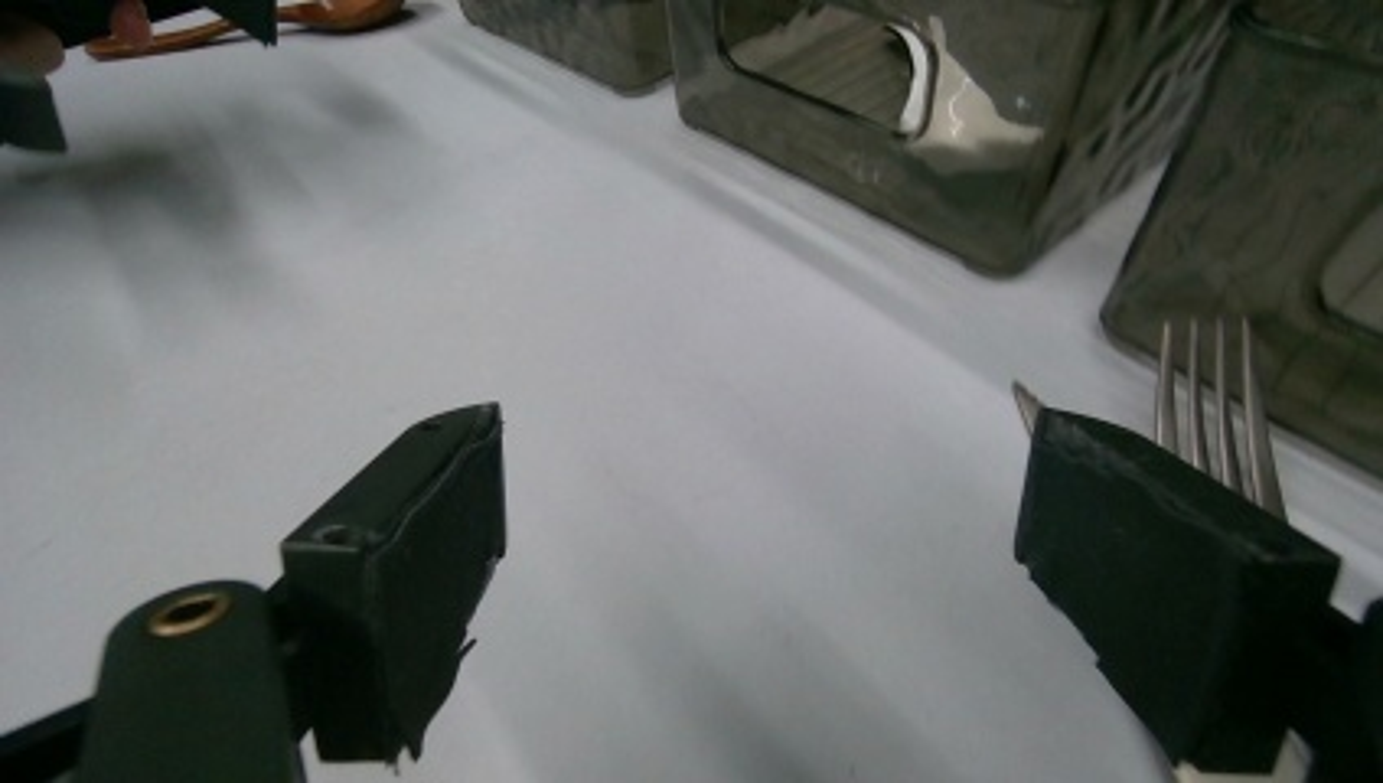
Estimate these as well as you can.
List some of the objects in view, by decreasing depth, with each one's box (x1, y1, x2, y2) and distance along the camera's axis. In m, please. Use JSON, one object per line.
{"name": "gray translucent plastic bin", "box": [669, 0, 1226, 274], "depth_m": 0.176}
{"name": "metal fork", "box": [1155, 320, 1308, 783], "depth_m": 0.153}
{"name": "gray translucent plastic bin", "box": [1102, 0, 1383, 476], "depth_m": 0.135}

